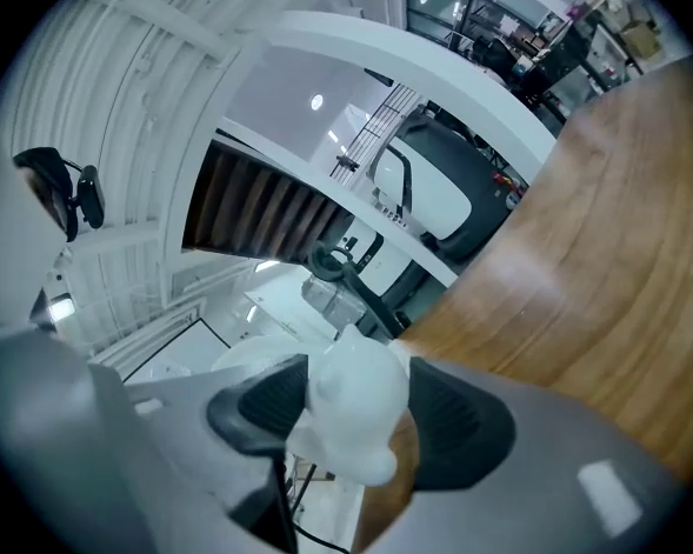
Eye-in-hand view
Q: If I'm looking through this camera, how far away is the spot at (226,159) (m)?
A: Approximately 1.419 m
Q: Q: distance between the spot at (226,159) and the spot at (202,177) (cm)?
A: Approximately 29.9 cm
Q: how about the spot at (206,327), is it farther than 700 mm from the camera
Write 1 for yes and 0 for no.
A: 1
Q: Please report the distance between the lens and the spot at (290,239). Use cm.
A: Approximately 259.2 cm
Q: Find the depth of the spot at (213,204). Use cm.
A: Approximately 166.4 cm
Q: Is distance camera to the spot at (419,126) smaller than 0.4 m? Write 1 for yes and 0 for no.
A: 0
